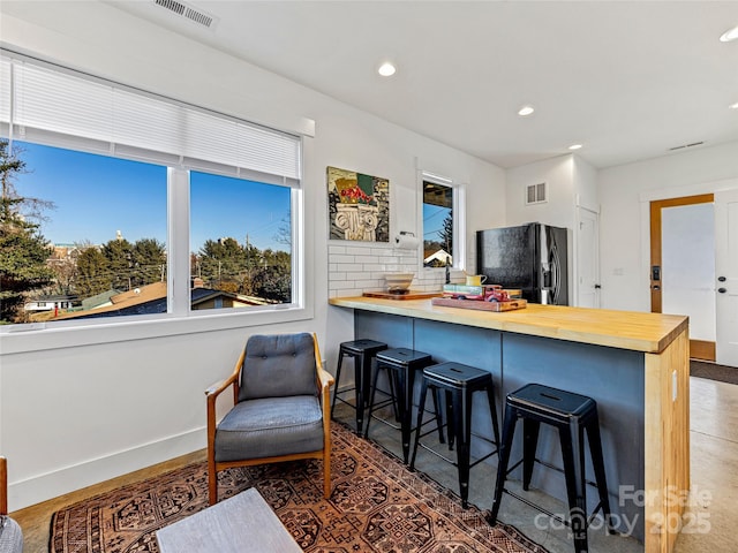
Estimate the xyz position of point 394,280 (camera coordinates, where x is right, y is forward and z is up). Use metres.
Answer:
(0.25, 3.21, -0.04)

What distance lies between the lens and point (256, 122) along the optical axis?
2578 mm

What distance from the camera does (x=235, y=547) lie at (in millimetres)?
1032

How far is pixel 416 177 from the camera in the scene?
12.4ft

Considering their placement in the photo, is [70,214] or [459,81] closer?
[70,214]

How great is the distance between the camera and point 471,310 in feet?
6.81

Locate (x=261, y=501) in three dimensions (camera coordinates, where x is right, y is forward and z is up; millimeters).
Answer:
(-401, 1233, -838)

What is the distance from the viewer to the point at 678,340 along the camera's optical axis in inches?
63.1

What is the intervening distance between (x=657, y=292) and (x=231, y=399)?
565 cm

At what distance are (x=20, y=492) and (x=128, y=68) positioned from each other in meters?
2.45

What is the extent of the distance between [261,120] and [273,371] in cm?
189

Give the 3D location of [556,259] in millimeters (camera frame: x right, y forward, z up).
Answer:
(2369, 4195, 211)

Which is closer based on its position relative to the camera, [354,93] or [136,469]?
[136,469]

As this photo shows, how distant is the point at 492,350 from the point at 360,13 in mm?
2239

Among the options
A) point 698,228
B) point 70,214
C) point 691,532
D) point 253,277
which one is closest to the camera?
point 691,532

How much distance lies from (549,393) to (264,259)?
7.21 ft

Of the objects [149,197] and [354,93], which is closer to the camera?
[149,197]

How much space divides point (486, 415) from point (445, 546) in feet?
2.71

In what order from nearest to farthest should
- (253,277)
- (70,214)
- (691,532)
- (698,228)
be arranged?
(691,532) < (70,214) < (253,277) < (698,228)

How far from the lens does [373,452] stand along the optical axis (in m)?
2.27

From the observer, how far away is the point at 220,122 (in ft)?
8.06

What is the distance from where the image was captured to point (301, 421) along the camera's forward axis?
181cm

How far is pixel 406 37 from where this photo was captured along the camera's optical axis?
88.8 inches
